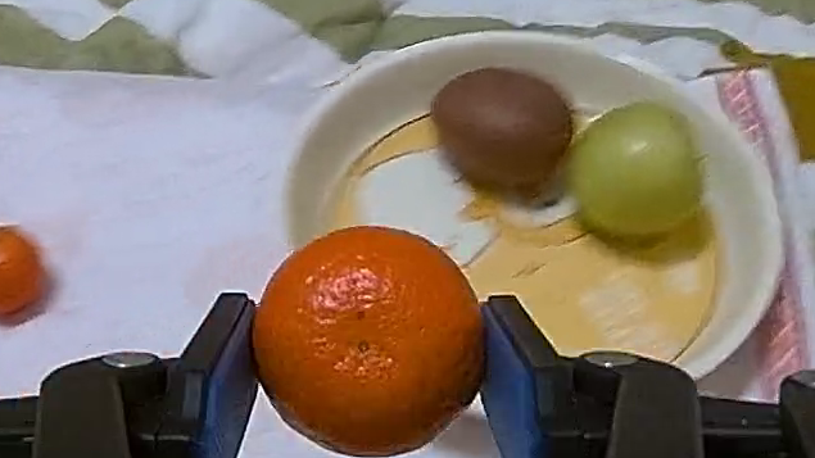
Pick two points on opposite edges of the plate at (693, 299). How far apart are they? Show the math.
True span ≈ 19.9 cm
Edges: (309, 115), (782, 263)
Span in the image = √((782 − 309)² + (263 − 115)²) = 496 px
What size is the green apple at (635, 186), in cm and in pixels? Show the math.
True span ≈ 5.4 cm
Edges: (635, 103), (635, 240)
Span in the image = 240 − 103 = 137 px
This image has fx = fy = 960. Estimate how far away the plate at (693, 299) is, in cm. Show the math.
Distance = focal length × true span ÷ span in the image = 960 × 19.9 ÷ 496 = 38.5 cm
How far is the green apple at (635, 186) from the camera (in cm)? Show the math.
Distance = focal length × true span ÷ span in the image = 960 × 5.4 ÷ 137 = 37.8 cm
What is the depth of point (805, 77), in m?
0.600
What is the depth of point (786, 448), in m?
0.084
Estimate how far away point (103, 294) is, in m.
0.371
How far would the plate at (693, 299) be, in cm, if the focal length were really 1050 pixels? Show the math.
Distance = focal length × true span ÷ span in the image = 1050 × 19.9 ÷ 496 = 42.1 cm
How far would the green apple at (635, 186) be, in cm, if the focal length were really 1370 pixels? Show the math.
Distance = focal length × true span ÷ span in the image = 1370 × 5.4 ÷ 137 = 54.0 cm
